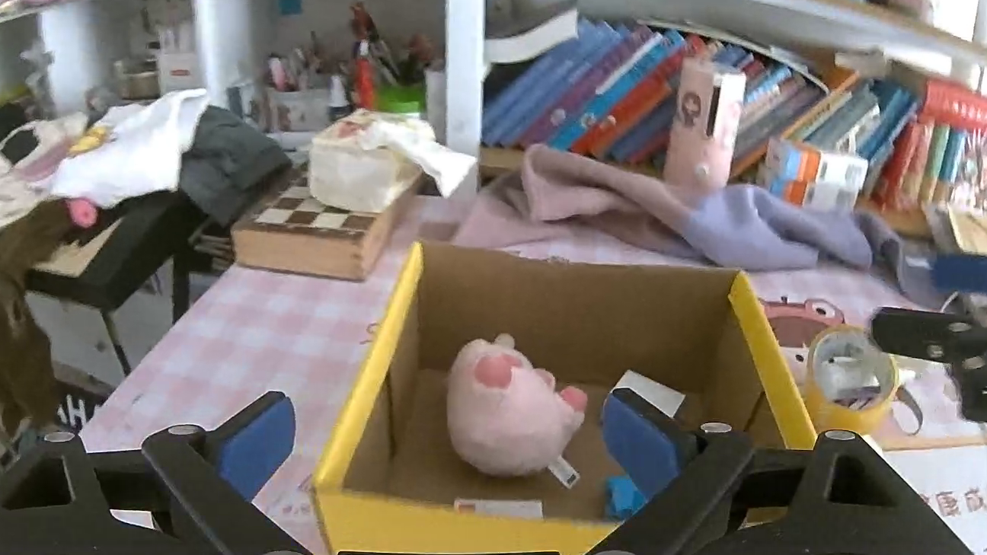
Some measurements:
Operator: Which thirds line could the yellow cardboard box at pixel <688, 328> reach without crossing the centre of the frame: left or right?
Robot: Right
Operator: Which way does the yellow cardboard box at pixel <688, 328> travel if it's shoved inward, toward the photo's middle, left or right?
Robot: Left
